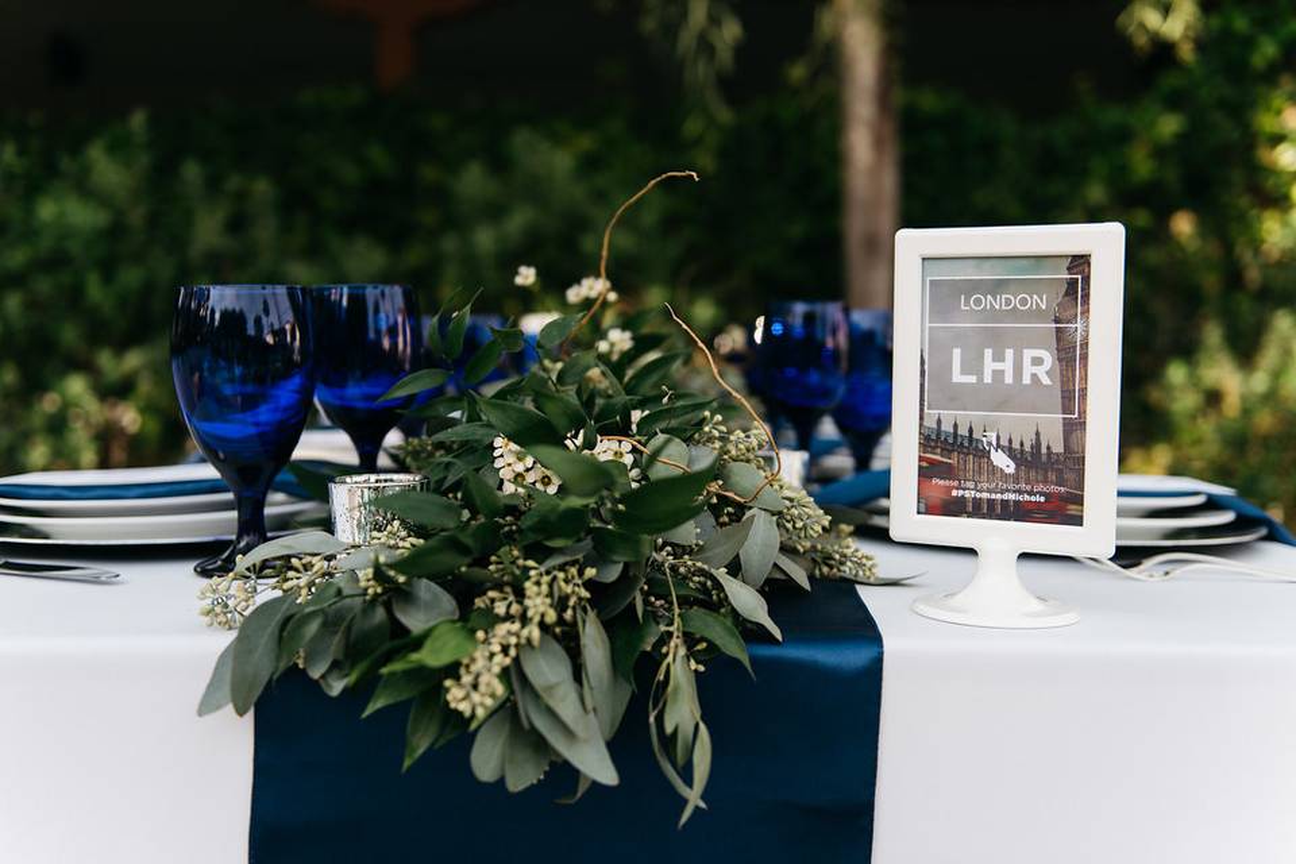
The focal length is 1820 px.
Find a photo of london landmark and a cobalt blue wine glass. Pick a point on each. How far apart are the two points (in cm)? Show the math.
Photo of london landmark: at (1010, 439), depth ≈ 97.3 cm
Cobalt blue wine glass: at (242, 390), depth ≈ 104.4 cm
Offset across the image ≈ 42.7 cm
Depth offset = 104.4 - 97.3 = 7.1 cm
Total distance = √(offset across the image² + depth offset²) = √(42.7² + 7.1²) = 43.3 cm
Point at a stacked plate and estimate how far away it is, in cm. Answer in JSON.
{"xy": [1158, 515], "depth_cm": 117.0}
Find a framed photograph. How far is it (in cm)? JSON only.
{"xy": [1007, 393], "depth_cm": 97.3}
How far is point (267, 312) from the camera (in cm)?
104.7
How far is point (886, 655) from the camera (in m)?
0.931
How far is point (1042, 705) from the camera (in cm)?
93.1
